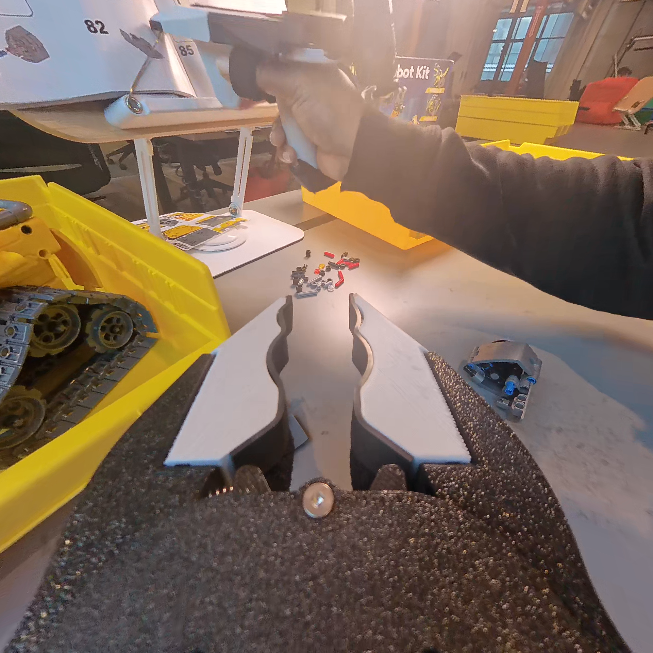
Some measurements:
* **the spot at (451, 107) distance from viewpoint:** 87 centimetres
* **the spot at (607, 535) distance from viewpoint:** 15 centimetres
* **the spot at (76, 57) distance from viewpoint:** 20 centimetres
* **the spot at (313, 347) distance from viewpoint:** 26 centimetres
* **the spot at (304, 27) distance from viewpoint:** 19 centimetres
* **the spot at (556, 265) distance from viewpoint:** 25 centimetres
